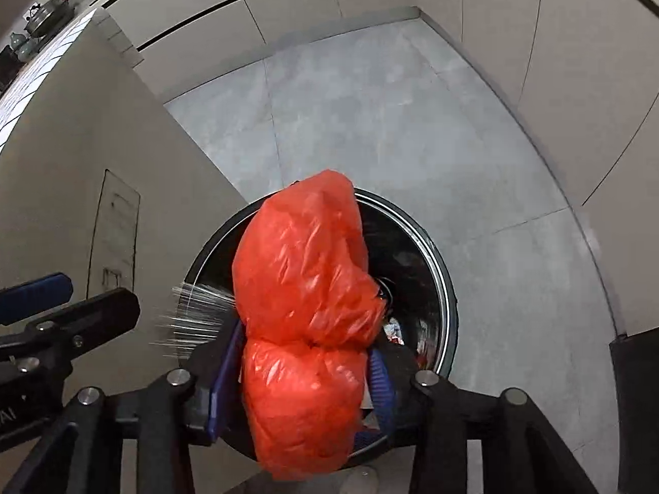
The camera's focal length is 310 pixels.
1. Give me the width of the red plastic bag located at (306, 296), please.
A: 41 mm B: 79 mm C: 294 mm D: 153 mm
A
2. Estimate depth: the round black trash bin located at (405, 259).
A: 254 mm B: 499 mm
A
